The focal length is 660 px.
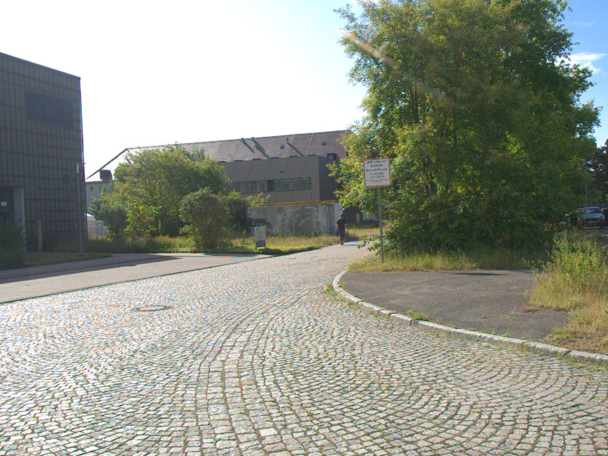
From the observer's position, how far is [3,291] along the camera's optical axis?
57.6 feet

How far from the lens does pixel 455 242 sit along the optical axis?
18496 millimetres

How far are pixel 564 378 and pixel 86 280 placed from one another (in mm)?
16441

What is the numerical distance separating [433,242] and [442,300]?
8.53 meters

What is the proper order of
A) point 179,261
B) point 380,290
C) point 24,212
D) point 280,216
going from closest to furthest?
1. point 380,290
2. point 179,261
3. point 24,212
4. point 280,216

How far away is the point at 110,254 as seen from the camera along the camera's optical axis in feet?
104

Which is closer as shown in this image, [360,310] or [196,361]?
[196,361]

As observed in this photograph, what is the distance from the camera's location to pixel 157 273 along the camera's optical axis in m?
21.7

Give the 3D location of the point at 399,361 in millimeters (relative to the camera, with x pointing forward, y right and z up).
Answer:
(7036, 1031, -1375)

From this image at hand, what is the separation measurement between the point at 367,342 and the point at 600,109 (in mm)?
28057

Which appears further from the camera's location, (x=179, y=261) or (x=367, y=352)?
(x=179, y=261)

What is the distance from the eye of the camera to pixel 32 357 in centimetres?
836

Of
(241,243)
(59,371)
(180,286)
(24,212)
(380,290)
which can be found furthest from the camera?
(241,243)

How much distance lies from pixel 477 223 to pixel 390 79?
502cm

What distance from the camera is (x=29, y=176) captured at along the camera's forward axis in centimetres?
3695

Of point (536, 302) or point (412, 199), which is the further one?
point (412, 199)

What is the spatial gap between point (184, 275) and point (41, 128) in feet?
71.2

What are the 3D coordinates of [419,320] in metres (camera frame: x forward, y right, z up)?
(9.26, 1.64, -1.25)

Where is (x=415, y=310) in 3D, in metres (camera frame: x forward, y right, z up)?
(9.39, 1.61, -1.13)

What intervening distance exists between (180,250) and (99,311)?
21.3 meters

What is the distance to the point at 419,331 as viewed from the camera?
8.72 metres

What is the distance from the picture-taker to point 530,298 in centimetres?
1039

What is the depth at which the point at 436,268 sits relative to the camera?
17.0 m
